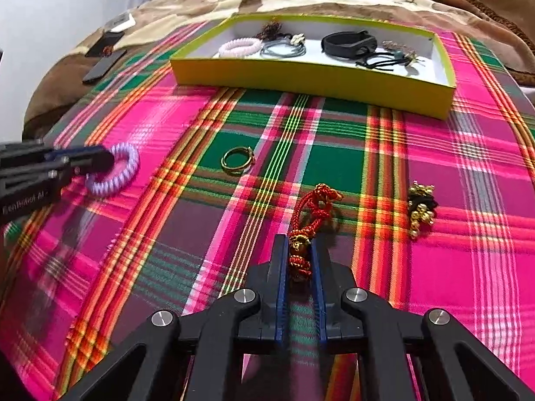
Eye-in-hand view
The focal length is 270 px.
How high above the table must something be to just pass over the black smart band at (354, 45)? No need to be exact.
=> 0.02 m
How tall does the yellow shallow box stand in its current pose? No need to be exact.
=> 0.03 m
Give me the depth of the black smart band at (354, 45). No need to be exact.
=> 0.26 m
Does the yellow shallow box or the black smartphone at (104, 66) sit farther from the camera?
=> The black smartphone
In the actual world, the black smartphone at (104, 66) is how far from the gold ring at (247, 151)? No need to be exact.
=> 0.64 m
